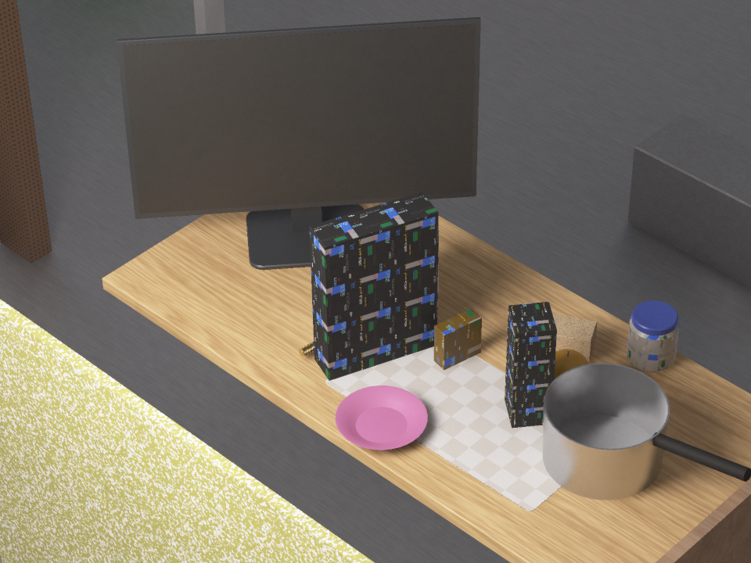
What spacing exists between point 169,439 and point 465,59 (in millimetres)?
882

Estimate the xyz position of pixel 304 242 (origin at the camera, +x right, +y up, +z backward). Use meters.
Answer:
(-0.129, 0.070, -3.846)

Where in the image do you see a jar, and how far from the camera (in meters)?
(652, 336), 3.535 meters

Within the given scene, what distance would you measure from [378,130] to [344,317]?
39.9 centimetres

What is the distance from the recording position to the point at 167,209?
379.4 cm

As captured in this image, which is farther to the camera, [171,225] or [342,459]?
[171,225]

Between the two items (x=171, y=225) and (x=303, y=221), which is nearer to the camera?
(x=303, y=221)

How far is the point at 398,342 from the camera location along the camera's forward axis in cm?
359.5

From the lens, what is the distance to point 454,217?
17.457 feet

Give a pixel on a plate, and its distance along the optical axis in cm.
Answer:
[381, 417], 350.1 cm

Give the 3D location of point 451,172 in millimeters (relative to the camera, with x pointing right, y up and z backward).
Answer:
(137, 196, -3801)

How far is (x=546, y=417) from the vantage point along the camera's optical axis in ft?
10.965

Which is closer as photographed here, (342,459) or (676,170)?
(342,459)

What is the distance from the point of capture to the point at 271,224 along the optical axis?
3.889 meters

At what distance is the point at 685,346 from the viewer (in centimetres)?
494.5

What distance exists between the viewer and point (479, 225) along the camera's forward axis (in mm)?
5296

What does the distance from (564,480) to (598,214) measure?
2.033 meters

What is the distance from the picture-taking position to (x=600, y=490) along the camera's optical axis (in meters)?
3.345

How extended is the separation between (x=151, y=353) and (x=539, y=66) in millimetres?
1522
